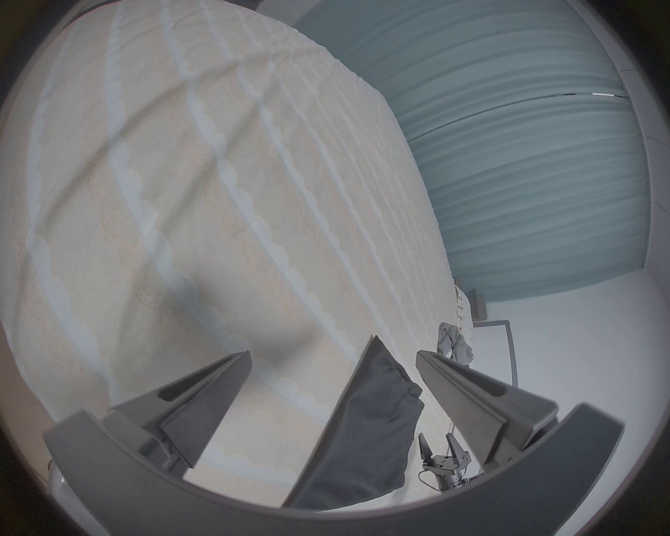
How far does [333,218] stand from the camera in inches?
8.73

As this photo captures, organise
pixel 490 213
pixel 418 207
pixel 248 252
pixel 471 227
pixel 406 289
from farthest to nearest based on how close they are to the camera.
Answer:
pixel 471 227 → pixel 490 213 → pixel 418 207 → pixel 406 289 → pixel 248 252

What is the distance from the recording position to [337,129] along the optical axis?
26.8 cm

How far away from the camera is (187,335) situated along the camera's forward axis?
91 millimetres

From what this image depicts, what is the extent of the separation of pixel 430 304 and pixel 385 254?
0.342 m

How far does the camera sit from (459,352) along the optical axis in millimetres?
542

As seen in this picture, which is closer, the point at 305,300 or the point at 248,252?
the point at 248,252

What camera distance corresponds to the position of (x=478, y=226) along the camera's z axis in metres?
1.190

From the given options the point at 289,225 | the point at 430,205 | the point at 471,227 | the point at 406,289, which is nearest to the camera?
the point at 289,225

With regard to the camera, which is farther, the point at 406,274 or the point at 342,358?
the point at 406,274

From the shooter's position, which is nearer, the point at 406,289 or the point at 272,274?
the point at 272,274

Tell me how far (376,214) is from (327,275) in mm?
180

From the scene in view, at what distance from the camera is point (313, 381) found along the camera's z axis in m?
0.158

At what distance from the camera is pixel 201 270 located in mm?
105

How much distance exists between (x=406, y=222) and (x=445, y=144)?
3.648 feet

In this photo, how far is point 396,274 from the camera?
0.340 m

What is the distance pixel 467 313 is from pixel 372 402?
1320 mm

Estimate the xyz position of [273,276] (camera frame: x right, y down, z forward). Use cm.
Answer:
(-5.1, 0.7, 14.8)

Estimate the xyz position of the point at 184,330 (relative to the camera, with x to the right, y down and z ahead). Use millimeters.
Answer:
(-94, 39, 90)

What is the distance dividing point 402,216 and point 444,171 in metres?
1.100

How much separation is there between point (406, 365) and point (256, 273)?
0.340m

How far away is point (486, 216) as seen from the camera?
44.03 inches

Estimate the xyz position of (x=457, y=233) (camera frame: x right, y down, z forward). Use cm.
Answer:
(102.6, -28.6, 131.9)
